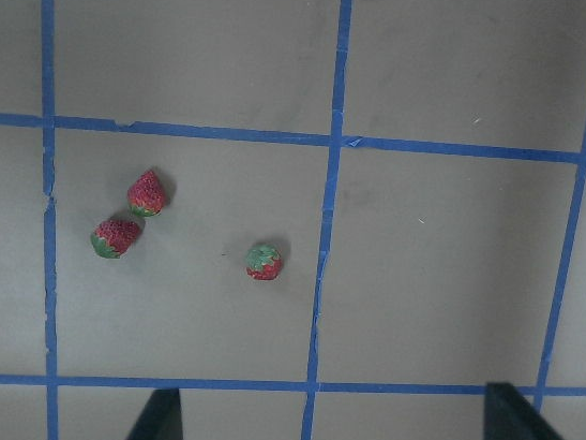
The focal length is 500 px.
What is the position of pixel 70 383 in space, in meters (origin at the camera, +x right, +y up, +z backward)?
(-0.207, -0.152, -0.461)

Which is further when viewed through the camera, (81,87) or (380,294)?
(380,294)

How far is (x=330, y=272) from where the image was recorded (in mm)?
462

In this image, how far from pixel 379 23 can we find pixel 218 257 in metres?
0.246

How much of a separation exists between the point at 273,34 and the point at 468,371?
369 mm

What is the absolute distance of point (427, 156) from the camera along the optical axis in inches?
17.58

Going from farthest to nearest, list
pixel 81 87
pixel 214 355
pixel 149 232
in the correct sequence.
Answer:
pixel 214 355
pixel 149 232
pixel 81 87

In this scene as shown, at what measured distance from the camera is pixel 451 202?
45.7 cm

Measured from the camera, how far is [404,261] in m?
0.466

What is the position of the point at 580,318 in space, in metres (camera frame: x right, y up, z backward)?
(0.285, -0.098, -0.494)

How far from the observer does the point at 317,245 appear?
45.5 cm

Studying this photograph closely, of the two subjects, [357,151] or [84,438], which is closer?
[357,151]

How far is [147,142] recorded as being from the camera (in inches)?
16.65

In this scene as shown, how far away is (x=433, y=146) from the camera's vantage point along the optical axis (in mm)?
445

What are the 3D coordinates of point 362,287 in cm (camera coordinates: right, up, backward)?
(6.5, -6.3, -46.8)

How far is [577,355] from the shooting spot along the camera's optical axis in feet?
1.651

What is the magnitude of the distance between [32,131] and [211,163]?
14.9cm

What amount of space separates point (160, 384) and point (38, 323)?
12.3 cm

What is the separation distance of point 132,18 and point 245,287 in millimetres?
247

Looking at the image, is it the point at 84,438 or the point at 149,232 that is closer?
the point at 149,232

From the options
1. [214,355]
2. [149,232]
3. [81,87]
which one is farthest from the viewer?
[214,355]

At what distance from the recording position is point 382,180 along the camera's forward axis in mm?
448
